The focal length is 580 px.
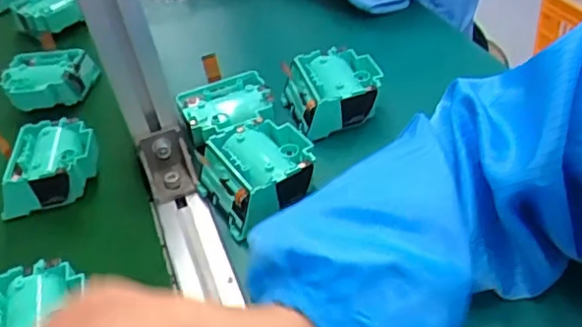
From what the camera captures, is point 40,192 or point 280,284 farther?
point 40,192

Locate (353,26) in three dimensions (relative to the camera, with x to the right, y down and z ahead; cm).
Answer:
(7.0, -15.3, 64.5)

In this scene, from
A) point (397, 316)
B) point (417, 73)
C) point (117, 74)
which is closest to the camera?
point (397, 316)

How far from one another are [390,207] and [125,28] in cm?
23.2

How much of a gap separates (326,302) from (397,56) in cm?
38.6

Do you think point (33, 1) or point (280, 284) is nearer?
point (280, 284)

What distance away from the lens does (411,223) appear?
0.324m

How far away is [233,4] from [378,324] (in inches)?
20.36

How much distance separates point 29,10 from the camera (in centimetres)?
69.4

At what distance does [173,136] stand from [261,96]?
0.079 m

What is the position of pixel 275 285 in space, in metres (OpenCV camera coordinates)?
(-0.008, 0.066, 0.313)

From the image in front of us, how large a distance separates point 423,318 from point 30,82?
1.482 ft

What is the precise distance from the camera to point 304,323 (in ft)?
0.940

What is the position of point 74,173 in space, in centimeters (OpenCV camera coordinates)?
(-17.1, 0.8, 45.5)

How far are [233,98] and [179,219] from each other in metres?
0.111

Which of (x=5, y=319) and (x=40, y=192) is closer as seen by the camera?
(x=5, y=319)

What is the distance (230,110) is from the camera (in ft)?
1.553

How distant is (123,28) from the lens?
41.6 cm

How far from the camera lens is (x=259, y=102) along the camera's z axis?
0.476m

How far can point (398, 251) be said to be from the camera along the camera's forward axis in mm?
306

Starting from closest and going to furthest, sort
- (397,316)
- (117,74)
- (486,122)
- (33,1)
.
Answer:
(397,316)
(486,122)
(117,74)
(33,1)

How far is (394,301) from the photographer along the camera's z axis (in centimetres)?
29.6

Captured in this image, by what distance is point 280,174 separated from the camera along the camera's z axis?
1.331ft
